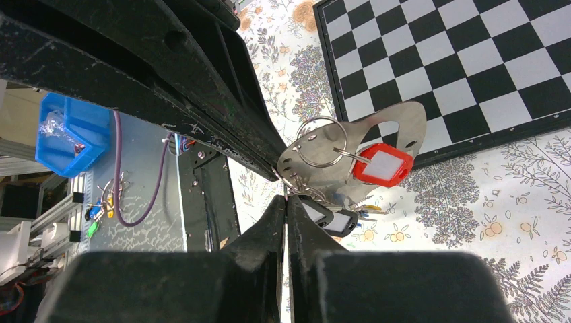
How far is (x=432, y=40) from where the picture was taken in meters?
0.359

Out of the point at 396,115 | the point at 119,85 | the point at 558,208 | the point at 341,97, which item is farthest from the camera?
the point at 341,97

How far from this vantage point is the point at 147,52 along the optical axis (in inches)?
3.93

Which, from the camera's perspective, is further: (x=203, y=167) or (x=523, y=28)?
(x=203, y=167)

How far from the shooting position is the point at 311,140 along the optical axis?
0.133 m

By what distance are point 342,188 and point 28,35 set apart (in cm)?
13.5

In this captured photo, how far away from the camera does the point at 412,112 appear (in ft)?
0.470

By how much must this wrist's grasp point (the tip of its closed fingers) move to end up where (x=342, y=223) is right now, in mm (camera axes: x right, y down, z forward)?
(37, 21, 46)

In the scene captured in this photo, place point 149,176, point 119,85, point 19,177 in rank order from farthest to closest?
point 19,177 > point 149,176 > point 119,85

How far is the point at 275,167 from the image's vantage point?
145 mm

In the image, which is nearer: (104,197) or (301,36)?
(301,36)

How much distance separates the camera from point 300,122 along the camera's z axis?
46.2cm

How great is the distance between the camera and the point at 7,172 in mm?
1992

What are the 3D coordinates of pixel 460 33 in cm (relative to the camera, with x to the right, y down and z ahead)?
(20.5, -15.6, 34.4)

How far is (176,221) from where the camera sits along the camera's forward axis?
556 millimetres

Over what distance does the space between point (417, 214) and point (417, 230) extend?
0.70 inches

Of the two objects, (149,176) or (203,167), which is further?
(149,176)

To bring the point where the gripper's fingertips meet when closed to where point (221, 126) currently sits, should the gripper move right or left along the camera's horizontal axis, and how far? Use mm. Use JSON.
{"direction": "left", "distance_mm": 29}

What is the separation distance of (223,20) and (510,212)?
321 mm

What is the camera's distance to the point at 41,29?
8.2cm

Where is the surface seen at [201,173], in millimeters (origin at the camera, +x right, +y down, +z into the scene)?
(-164, 17, 550)

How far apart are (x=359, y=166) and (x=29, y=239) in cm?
113.1

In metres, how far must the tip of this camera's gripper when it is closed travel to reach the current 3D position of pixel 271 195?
0.311

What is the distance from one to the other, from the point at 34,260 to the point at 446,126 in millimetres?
1053

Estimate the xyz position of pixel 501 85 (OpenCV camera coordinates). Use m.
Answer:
(0.228, -0.085, 0.308)

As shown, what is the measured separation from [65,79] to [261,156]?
0.260 ft

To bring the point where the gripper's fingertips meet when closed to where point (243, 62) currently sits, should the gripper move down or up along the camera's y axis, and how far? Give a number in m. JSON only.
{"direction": "up", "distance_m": 0.073}
